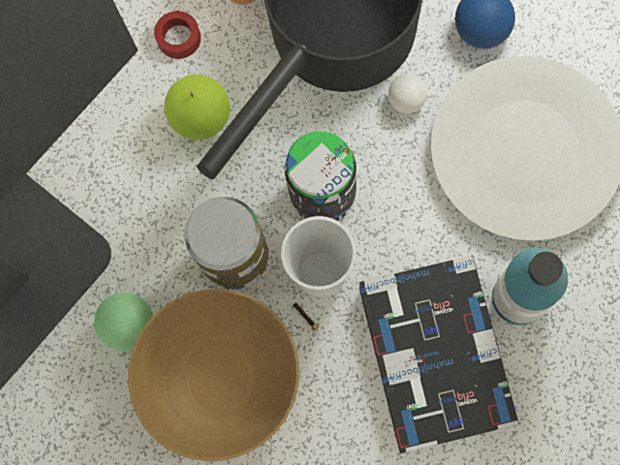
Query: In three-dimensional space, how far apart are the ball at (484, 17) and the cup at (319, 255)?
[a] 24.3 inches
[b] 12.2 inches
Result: b
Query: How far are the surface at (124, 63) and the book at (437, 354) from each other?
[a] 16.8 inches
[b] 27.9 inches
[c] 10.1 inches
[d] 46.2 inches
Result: a
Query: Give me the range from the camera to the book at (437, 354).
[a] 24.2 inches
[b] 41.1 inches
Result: b
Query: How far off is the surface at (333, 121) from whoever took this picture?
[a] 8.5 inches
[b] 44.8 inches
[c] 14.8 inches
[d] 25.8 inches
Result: b
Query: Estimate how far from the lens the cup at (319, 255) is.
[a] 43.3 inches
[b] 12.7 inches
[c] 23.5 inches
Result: a
